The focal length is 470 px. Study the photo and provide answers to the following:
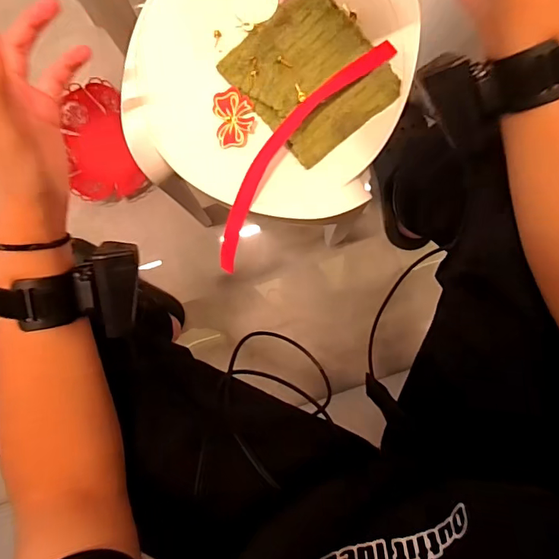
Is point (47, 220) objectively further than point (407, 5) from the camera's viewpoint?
No

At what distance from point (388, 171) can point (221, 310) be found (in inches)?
15.61

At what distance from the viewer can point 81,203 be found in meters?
0.858

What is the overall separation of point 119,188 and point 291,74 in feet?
1.738

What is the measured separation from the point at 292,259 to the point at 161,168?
1.491 feet

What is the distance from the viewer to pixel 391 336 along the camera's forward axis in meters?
0.866

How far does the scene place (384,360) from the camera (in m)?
0.873

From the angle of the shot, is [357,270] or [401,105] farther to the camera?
[357,270]

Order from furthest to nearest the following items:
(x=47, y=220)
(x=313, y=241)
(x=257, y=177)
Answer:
(x=313, y=241)
(x=257, y=177)
(x=47, y=220)

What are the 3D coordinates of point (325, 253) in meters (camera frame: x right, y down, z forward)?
(0.087, -0.050, 0.878)

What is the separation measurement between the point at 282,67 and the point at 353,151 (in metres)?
0.099

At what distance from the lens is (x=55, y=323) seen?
0.326 m

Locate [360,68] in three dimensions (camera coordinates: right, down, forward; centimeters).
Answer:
(7.1, -18.6, 41.1)

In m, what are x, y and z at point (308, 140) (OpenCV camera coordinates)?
(0.026, -0.125, 0.421)

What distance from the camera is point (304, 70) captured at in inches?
16.64

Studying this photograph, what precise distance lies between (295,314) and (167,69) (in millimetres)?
536

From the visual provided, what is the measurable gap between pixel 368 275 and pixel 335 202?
49.5 cm

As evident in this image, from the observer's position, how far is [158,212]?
86.2 centimetres

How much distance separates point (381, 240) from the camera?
88.4cm

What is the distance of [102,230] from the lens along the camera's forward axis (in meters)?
0.871

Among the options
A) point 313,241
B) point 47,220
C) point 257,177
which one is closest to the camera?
point 47,220

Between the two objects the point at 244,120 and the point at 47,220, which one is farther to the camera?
the point at 244,120

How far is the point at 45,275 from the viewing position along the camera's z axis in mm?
319
